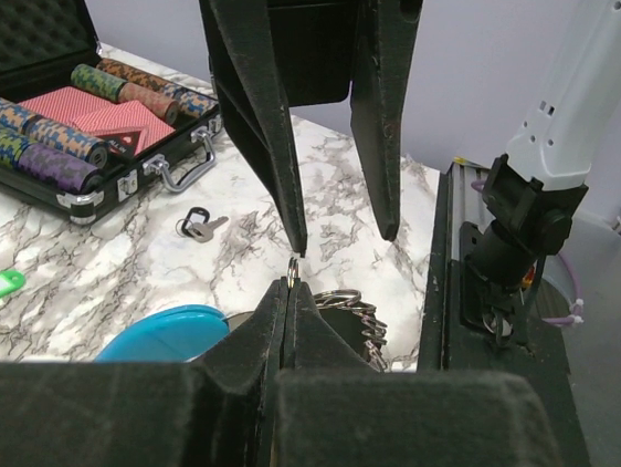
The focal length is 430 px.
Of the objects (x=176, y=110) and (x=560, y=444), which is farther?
(x=176, y=110)

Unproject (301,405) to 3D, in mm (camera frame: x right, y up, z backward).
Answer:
(-1, -13, -32)

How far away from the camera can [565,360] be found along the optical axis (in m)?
0.433

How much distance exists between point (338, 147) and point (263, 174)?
1.700 feet

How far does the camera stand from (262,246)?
0.451 metres

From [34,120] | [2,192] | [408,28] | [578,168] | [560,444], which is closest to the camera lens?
[408,28]

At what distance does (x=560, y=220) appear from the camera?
0.402 meters

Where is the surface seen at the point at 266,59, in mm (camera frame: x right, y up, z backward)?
(-14, 56, -141)

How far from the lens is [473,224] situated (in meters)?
0.595

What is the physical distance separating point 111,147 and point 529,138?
431 millimetres

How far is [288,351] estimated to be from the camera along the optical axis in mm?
88

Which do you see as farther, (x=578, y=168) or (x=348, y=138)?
(x=348, y=138)

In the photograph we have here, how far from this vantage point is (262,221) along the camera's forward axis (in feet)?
1.587

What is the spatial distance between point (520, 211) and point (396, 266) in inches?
5.51

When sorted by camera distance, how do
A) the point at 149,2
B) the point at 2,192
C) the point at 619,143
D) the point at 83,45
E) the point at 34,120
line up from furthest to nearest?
the point at 149,2, the point at 619,143, the point at 83,45, the point at 34,120, the point at 2,192

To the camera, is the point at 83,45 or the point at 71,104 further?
the point at 83,45

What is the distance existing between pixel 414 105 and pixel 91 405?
2.476 feet

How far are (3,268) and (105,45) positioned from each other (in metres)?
0.567

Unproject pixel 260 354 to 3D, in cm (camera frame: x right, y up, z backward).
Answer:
(-1.0, -2.4, -8.6)

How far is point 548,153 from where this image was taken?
1.246ft

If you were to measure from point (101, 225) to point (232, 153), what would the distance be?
0.220 metres

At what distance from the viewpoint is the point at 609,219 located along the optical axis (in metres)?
0.718

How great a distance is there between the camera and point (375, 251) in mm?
495
